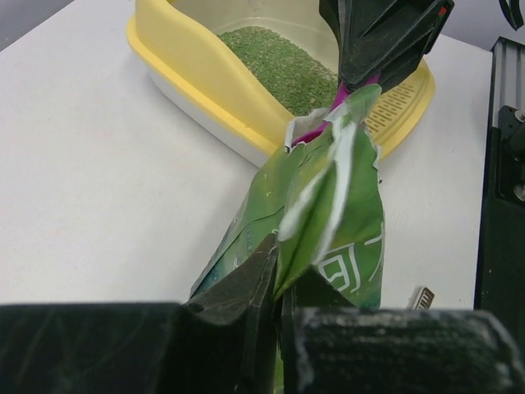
**how far is the hand from the litter box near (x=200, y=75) at the finger tips
Round it.**
~29 cm

